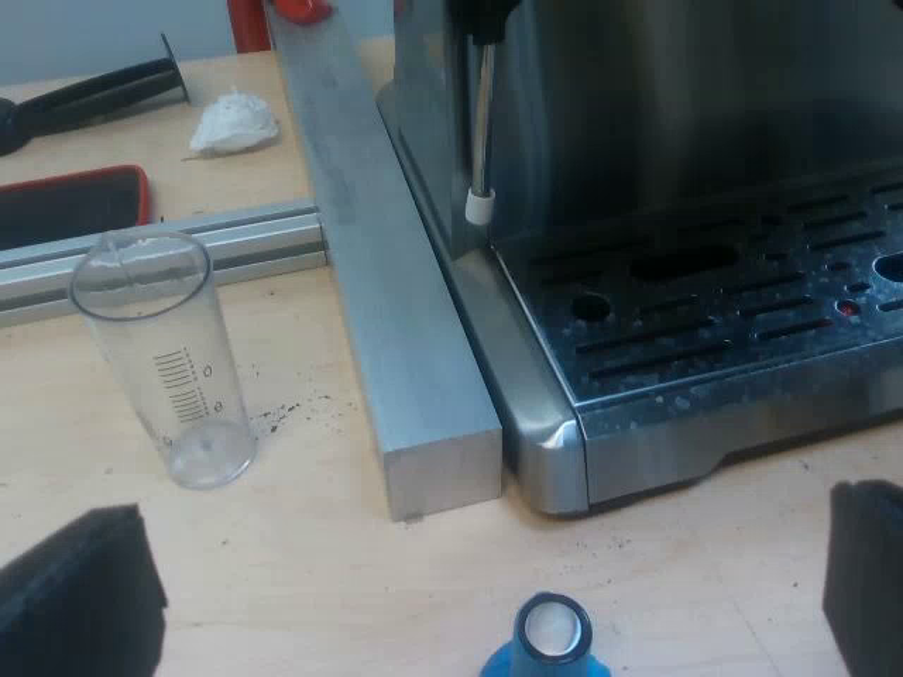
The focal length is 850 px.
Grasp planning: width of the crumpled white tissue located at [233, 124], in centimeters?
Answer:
Somewhere near 5.3cm.
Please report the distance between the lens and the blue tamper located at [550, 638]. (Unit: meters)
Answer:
0.278m.
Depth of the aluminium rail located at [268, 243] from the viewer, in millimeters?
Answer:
483mm, roughly.
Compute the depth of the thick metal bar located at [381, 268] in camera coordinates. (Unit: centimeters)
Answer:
That's 42.1cm.
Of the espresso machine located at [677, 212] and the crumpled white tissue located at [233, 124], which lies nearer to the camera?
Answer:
The espresso machine is in front.
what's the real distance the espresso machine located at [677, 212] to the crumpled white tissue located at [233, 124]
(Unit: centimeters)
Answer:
Approximately 30.4cm.
